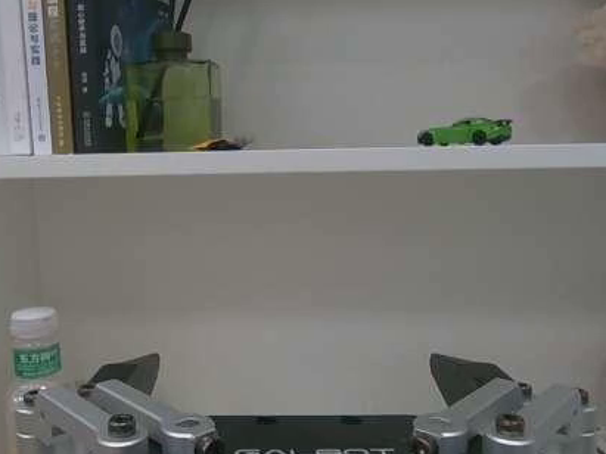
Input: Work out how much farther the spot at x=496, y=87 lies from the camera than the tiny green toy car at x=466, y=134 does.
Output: 17 centimetres
